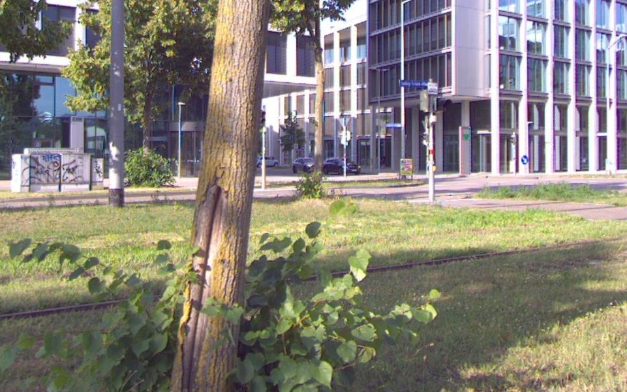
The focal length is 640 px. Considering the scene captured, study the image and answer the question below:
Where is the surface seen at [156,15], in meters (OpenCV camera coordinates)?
(-5.57, -6.15, 21.91)

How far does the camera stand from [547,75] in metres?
66.3

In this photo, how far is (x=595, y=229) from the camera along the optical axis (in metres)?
11.6

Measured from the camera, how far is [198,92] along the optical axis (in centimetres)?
270

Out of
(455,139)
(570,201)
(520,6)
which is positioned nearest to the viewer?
(570,201)

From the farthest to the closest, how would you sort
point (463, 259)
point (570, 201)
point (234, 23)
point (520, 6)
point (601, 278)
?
point (520, 6) → point (570, 201) → point (463, 259) → point (601, 278) → point (234, 23)

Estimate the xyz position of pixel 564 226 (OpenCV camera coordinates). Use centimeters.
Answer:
(408, 46, 1163)

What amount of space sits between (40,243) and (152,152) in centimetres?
1683

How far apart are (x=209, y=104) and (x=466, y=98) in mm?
64659

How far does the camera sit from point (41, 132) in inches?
1453

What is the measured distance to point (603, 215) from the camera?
44.0 ft

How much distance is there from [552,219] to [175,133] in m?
42.4

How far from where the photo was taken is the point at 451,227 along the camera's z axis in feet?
36.9

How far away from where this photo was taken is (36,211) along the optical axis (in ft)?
40.9

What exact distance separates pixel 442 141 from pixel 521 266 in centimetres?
6380

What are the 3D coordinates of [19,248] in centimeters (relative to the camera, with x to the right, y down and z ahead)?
(-401, 71, 836)

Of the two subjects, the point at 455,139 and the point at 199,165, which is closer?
the point at 199,165

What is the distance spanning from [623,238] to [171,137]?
44270mm

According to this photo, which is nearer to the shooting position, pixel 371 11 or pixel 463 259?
pixel 463 259

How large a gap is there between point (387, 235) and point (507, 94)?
59.1m

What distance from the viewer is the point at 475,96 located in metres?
65.8

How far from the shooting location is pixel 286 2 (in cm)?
1532
